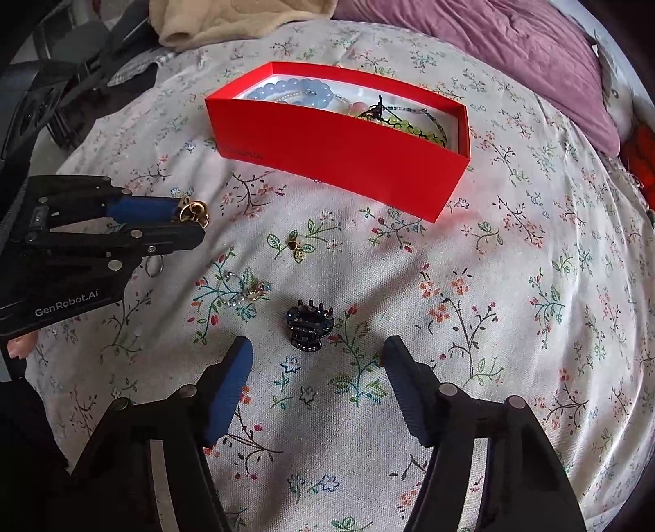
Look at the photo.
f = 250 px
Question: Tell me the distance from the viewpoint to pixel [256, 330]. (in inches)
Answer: 5.1

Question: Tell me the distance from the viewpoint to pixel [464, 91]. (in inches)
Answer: 9.1

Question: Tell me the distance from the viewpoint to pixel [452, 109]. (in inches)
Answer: 5.9

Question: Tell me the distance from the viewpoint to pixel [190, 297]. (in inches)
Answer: 5.2

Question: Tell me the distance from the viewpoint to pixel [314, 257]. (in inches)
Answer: 5.7

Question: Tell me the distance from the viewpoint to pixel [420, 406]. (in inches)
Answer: 2.8

